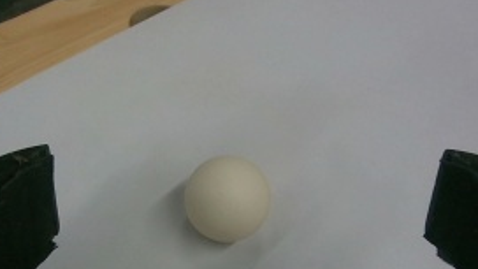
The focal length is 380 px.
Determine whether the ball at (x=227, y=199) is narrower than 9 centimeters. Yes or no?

yes

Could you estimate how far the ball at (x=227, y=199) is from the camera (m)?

About 0.164 meters from the camera.

